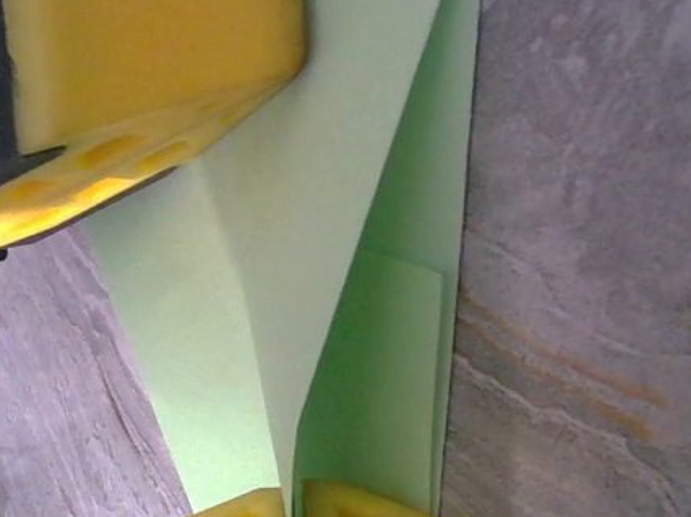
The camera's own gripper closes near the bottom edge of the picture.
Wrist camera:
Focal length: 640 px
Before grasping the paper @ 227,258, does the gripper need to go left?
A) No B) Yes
B)

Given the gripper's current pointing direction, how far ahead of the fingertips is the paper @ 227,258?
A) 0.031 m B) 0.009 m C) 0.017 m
A)

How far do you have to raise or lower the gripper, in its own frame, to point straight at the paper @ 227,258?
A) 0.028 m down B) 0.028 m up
B)

